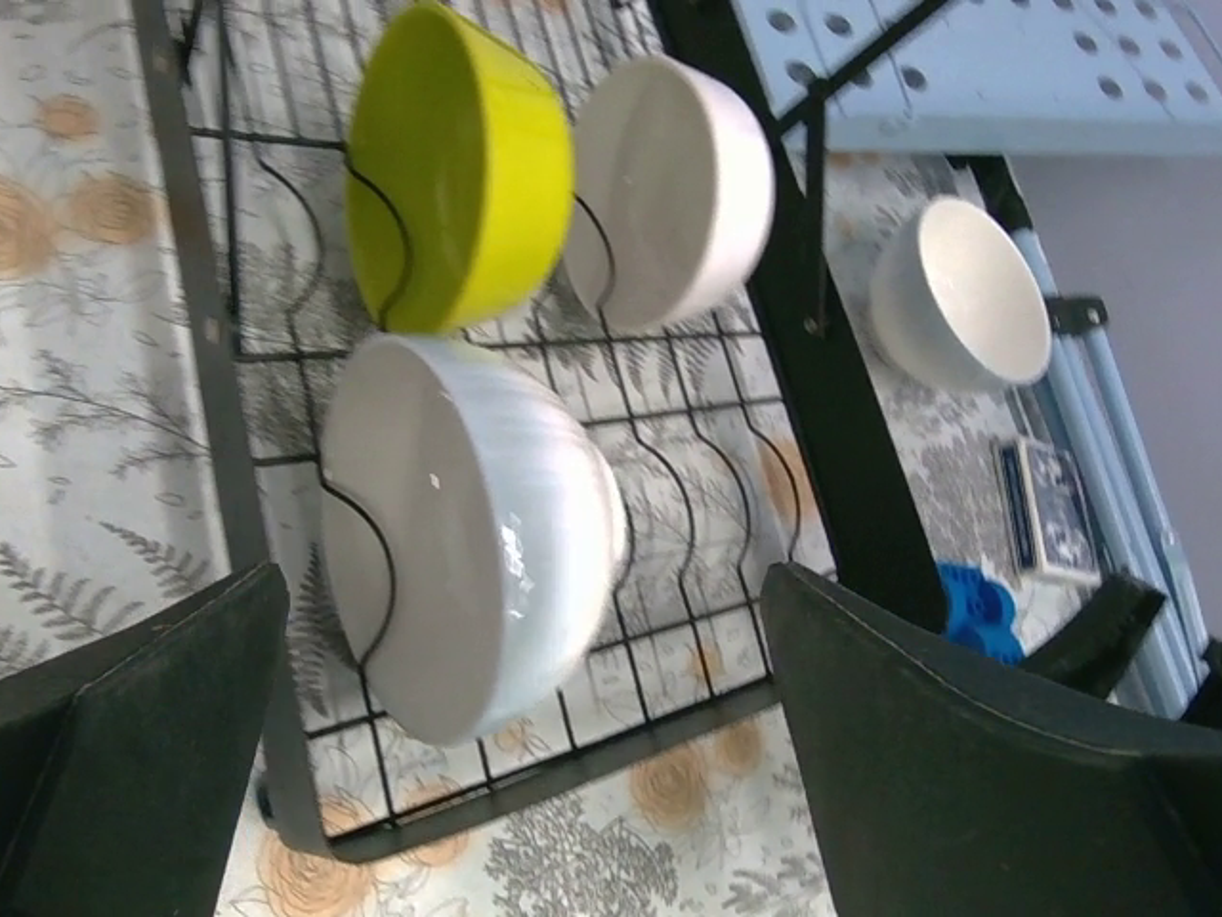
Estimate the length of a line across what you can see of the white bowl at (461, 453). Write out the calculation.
True span: about 10.0 cm
Opposite edges: (440, 338), (521, 711)
Span in pixels = sqrt((521 - 440)^2 + (711 - 338)^2) = 382 px
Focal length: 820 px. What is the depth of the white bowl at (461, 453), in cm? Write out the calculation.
Distance = focal length * true span / span in pixels = 820 * 10.0 / 382 = 21.5 cm
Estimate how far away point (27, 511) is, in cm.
25.5
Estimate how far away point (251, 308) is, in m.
0.311
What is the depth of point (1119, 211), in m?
0.685
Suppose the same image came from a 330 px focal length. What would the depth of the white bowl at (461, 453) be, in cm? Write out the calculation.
Distance = focal length * true span / span in pixels = 330 * 10.0 / 382 = 8.6 cm
